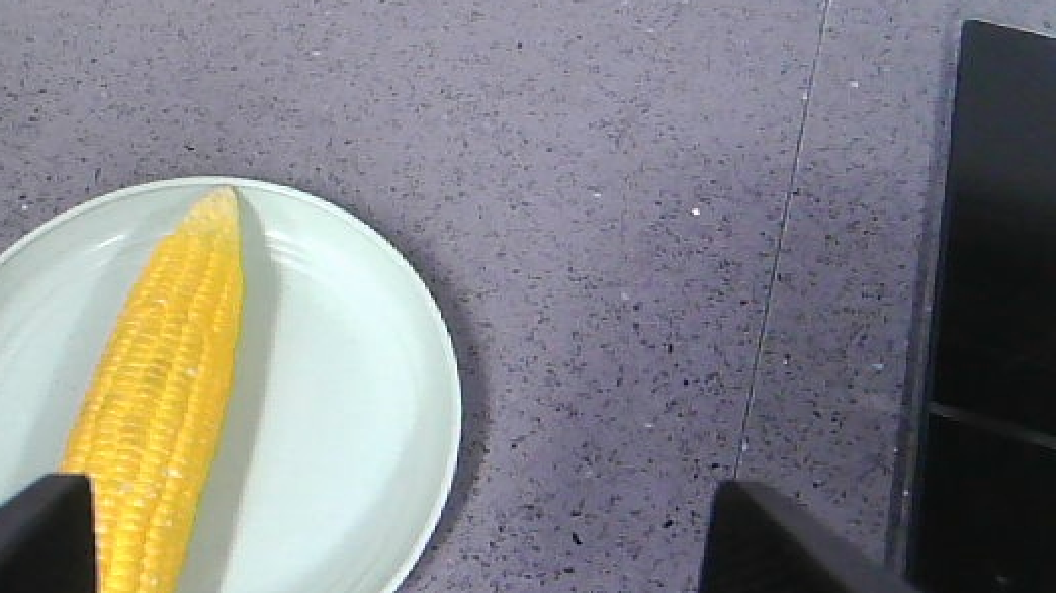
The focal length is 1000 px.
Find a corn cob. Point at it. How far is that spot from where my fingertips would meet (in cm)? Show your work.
Where the fingertips would meet: at (408, 549), depth ~ 12.0 cm
Corn cob: at (146, 434), depth ~ 32.3 cm
Forward = object depth - fingertip depth = 32.3 - 12.0 = 20.3 cm
Right of the fingertips ~ -8.4 cm
Down from the fingertips ~ 1.3 cm
Straight-line distance = sqrt(forward**2 + right**2 + down**2) = sqrt(20.3**2 + (-8.4)**2 + 1.3**2) = 22.0 cm
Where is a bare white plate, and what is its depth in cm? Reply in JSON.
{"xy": [330, 482], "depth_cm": 36.0}
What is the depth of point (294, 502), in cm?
35.7
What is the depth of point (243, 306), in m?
0.393
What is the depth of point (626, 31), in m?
0.473
